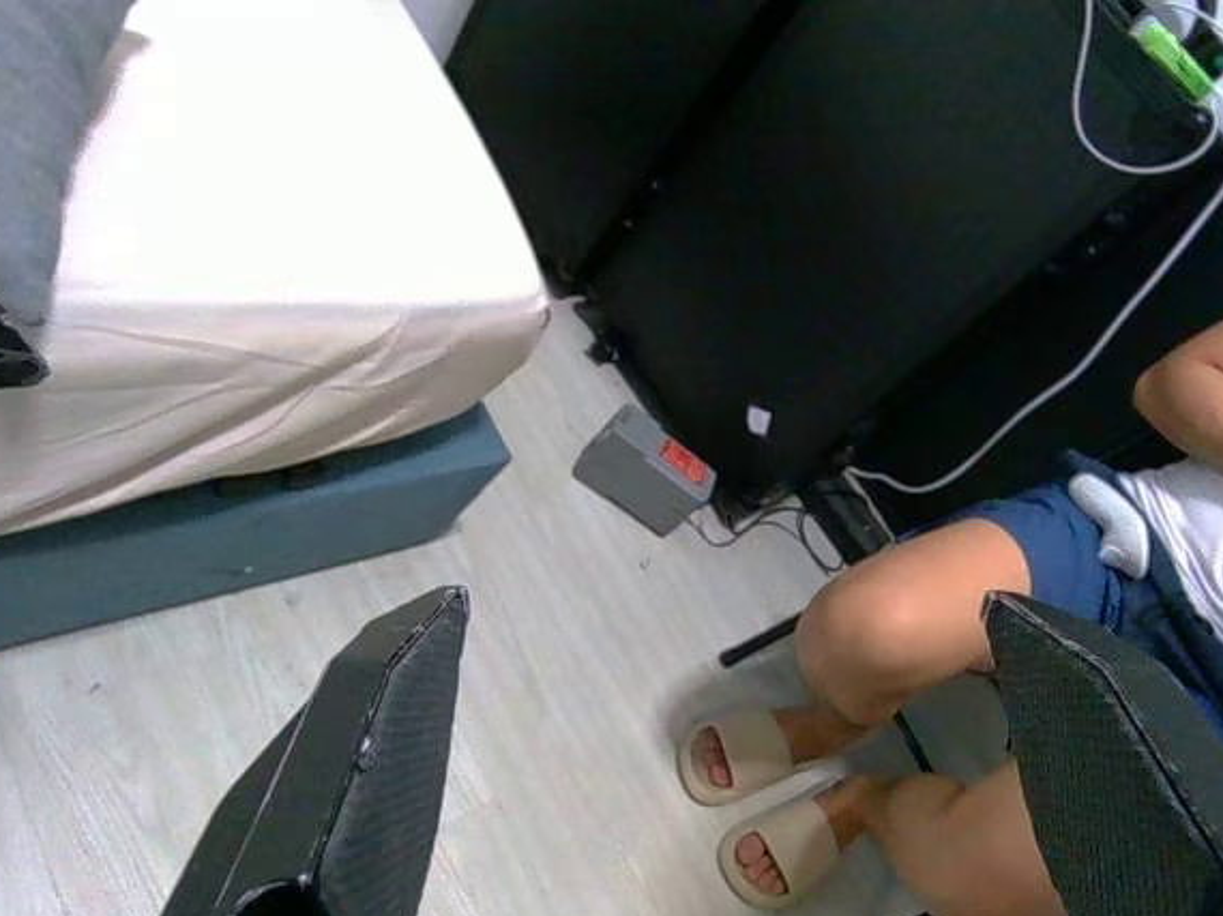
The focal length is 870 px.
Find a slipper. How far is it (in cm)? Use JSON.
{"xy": [749, 734], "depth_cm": 109.1}
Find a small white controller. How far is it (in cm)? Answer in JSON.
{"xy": [1125, 548], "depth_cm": 87.5}
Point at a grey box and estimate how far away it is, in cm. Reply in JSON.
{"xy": [636, 462], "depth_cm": 119.7}
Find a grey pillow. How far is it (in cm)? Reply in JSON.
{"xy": [39, 52], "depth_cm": 45.1}
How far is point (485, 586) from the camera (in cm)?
107.0
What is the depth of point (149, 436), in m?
0.558
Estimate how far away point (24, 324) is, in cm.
44.5
